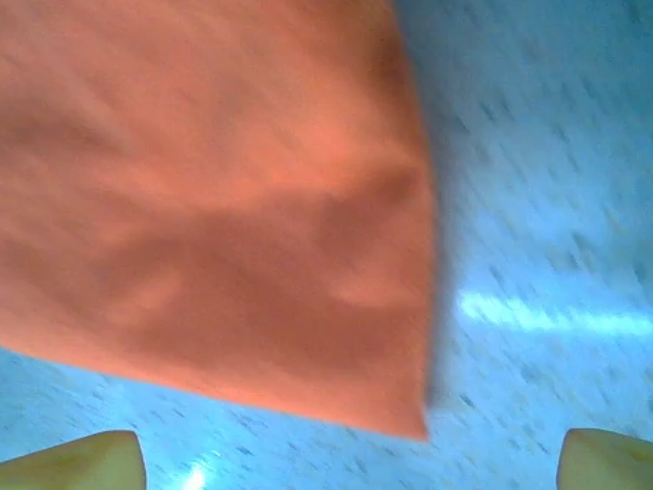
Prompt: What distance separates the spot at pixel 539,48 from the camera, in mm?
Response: 110 mm.

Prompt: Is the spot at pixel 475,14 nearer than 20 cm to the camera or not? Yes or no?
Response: Yes.

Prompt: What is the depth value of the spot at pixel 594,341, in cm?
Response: 12.6 cm.

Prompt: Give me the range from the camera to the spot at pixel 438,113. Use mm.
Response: 125 mm.

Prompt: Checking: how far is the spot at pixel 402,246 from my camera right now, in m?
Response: 0.129 m.

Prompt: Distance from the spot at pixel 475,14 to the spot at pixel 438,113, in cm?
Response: 2.2 cm.

